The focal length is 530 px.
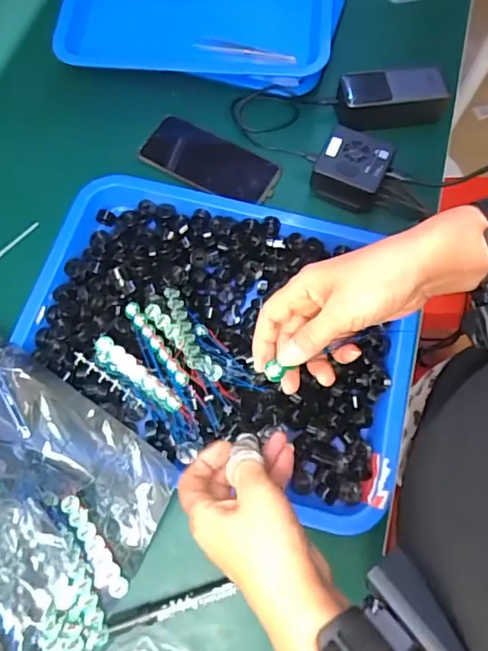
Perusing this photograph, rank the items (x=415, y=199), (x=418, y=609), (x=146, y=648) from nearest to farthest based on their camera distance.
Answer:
(x=418, y=609) < (x=146, y=648) < (x=415, y=199)

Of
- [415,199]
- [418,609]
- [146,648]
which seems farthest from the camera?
[415,199]

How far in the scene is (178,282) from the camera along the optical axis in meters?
0.531

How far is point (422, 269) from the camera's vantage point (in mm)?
348

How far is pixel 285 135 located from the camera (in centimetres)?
65.0

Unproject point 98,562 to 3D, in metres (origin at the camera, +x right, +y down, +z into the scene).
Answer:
(-0.128, 0.206, 0.489)

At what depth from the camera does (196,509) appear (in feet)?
1.195

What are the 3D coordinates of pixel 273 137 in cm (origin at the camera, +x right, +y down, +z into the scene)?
(3.7, -23.6, 64.7)

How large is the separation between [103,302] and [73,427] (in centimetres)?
12.2

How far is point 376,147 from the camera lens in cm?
58.8

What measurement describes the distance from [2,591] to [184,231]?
14.40 inches

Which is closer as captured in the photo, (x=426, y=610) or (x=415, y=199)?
(x=426, y=610)

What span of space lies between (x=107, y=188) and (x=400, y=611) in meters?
0.479

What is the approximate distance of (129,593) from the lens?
19.18 inches

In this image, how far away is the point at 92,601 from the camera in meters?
0.473

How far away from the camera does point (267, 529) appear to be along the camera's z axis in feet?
1.091

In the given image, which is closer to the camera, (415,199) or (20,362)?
(20,362)

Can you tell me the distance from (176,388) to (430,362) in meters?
0.426

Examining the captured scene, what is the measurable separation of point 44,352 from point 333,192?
0.355 metres

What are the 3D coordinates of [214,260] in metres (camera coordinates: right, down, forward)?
(-0.032, -0.071, 0.571)

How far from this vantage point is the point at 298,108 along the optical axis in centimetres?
64.7

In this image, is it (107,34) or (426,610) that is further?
(107,34)

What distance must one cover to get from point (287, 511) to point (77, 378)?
277 millimetres
